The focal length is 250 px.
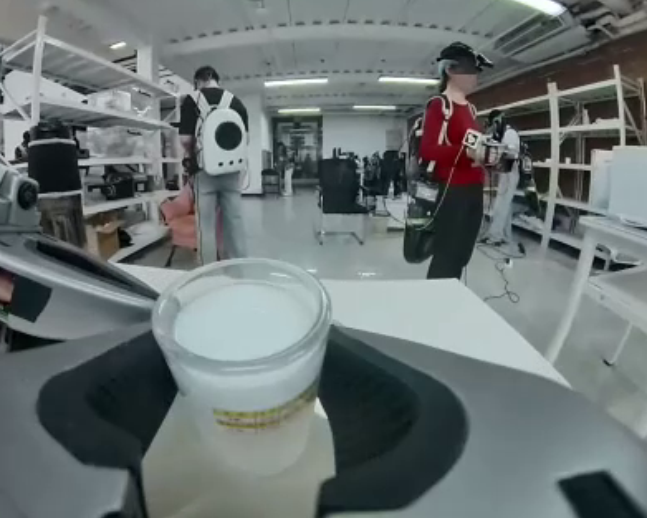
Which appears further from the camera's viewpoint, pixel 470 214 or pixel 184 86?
pixel 184 86

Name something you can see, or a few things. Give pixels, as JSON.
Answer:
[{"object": "cup", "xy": [240, 353]}]

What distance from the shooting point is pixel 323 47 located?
3266 millimetres

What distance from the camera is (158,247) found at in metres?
2.461

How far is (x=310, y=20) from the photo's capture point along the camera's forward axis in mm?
2478

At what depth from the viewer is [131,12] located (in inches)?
56.02

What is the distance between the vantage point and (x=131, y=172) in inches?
77.44

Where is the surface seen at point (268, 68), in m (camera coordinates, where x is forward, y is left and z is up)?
(3.949, 0.892, 3.725)

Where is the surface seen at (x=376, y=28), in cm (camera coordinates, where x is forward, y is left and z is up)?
(268.5, -96.8, 310.1)

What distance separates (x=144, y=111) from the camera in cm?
183.0

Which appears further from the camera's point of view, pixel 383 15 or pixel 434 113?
pixel 383 15

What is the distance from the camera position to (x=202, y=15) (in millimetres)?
1941

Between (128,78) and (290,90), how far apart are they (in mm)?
3666

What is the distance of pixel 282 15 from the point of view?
89.65 inches

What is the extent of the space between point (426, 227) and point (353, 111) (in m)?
4.452

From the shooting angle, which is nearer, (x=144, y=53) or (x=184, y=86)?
(x=144, y=53)

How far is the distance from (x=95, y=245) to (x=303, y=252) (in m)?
1.992

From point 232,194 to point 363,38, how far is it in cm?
318.6
